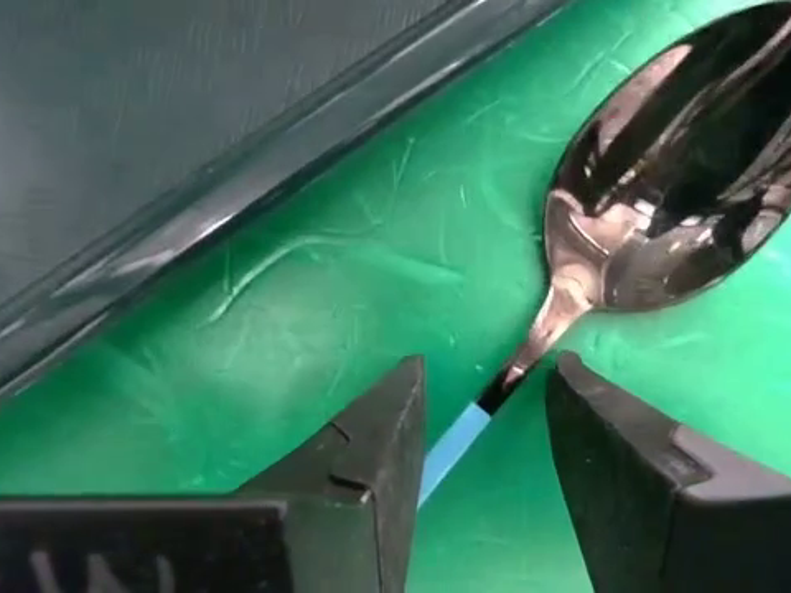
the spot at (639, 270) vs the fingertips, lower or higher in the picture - higher
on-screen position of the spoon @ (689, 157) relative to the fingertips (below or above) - above
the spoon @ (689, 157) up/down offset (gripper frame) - up by 44 mm
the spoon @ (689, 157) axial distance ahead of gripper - 12 mm
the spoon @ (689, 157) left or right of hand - right
